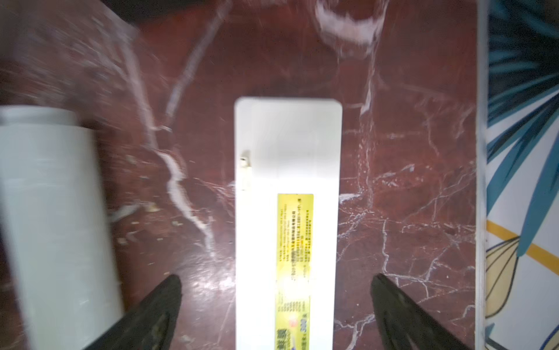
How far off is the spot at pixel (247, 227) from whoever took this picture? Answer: 6.8 inches
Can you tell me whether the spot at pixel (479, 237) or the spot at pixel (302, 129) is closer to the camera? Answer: the spot at pixel (302, 129)
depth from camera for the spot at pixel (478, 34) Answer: 7.5 inches
